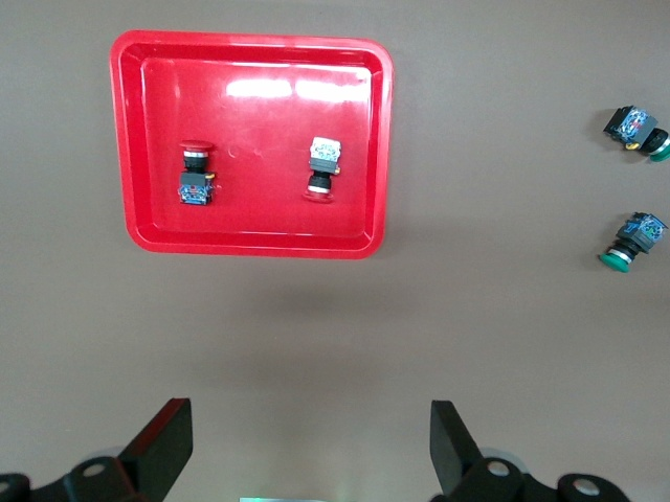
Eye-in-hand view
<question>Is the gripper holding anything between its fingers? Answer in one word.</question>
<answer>No</answer>
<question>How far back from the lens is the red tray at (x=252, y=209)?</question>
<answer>About 544 mm.</answer>
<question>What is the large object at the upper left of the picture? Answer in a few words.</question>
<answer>A red tray</answer>
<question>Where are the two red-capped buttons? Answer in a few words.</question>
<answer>In the red tray</answer>
